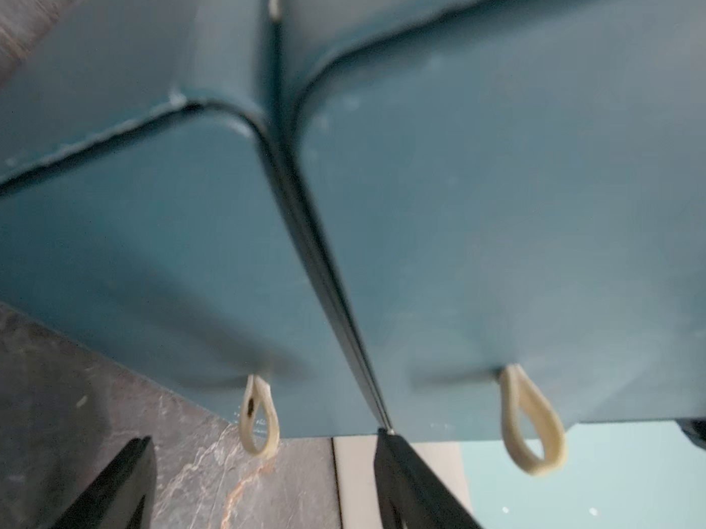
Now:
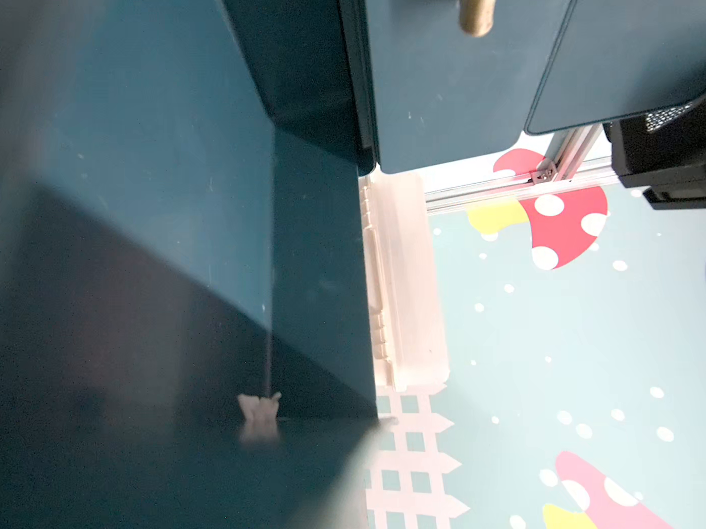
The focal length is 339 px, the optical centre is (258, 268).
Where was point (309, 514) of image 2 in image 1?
moved
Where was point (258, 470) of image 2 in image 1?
moved
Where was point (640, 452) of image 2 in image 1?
out of view
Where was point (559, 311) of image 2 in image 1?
[594, 449]
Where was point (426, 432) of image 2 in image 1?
out of view
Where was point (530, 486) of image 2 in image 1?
out of view
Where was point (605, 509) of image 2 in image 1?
out of view
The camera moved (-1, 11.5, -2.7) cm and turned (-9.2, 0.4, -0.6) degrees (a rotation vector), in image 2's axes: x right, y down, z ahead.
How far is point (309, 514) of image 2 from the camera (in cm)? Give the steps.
Same point in image 1: it moved, so can't triangulate
Depth ≈ 7.5 cm
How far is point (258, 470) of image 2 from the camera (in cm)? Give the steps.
Same point in image 1: it moved, so can't triangulate
Depth ≈ 8.7 cm
